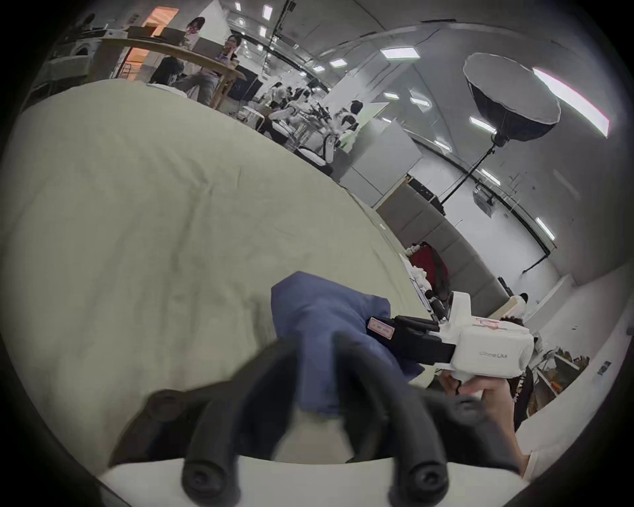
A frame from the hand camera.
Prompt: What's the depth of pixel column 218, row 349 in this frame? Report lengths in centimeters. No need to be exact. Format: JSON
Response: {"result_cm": 13}

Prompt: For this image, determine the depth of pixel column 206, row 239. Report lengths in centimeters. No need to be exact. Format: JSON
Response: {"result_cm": 20}

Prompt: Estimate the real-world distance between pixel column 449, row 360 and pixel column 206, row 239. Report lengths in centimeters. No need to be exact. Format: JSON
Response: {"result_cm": 33}

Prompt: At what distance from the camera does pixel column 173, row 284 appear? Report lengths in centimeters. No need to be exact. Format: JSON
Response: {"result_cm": 14}

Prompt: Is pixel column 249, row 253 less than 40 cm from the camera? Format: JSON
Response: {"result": true}

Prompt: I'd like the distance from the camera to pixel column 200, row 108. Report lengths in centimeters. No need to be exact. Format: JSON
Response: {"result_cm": 55}

